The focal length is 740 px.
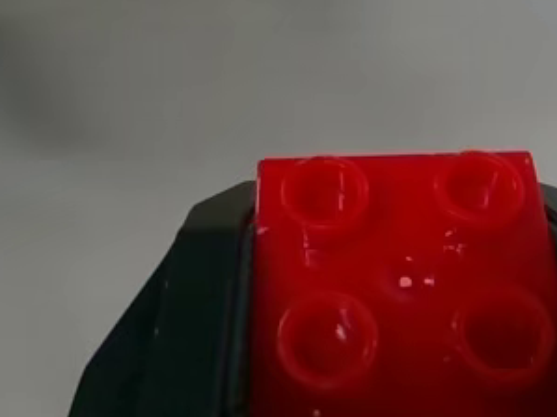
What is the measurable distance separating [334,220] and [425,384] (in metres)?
0.018

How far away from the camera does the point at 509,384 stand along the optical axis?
0.066m

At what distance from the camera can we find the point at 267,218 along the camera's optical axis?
77mm

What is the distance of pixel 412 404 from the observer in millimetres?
68

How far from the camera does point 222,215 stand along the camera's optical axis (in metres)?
0.080

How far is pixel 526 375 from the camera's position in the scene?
66 millimetres

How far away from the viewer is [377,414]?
0.068 meters

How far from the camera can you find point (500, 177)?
3.00 inches

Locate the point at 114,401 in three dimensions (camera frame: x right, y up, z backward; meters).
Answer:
(-0.014, -0.016, -0.064)

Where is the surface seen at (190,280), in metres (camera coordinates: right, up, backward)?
(-0.008, -0.007, -0.071)

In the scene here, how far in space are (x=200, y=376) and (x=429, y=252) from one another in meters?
0.026

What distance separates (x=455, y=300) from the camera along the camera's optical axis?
7.1 centimetres

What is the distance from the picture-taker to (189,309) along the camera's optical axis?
68mm

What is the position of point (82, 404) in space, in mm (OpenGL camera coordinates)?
(-16, -16, -65)
